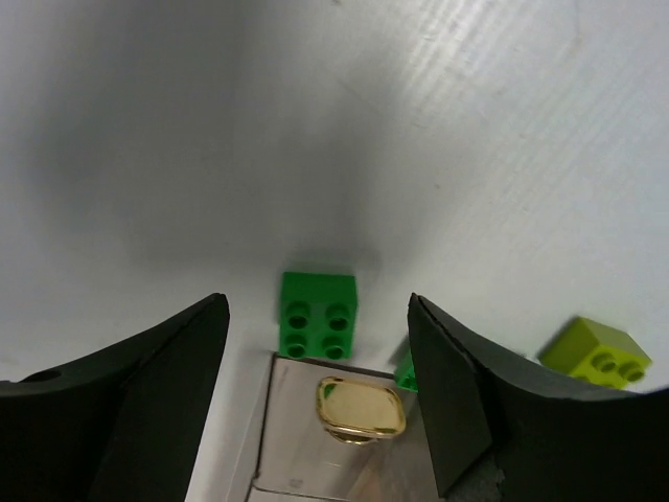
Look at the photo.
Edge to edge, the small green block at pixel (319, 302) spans 29 mm.
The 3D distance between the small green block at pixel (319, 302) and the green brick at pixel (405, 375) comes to 62 mm.
